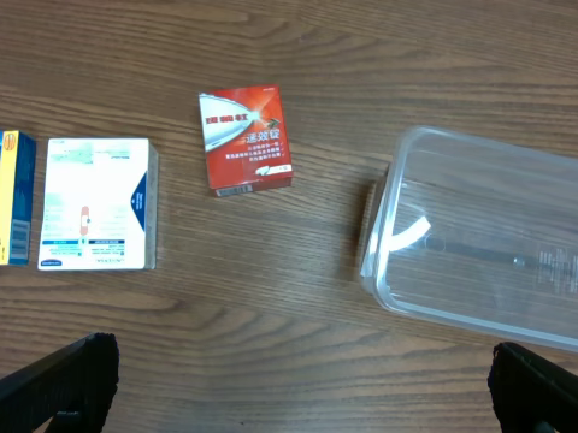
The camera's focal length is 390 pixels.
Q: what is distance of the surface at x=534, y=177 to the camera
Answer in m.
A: 0.313 m
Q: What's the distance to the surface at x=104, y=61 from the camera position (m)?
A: 0.371 m
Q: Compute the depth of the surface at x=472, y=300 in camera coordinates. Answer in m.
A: 0.354 m
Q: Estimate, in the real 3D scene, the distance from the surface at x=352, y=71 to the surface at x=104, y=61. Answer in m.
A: 0.236 m
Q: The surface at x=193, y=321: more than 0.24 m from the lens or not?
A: Yes
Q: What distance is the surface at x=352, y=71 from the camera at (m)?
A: 0.383 m
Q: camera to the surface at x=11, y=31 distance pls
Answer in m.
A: 0.371 m
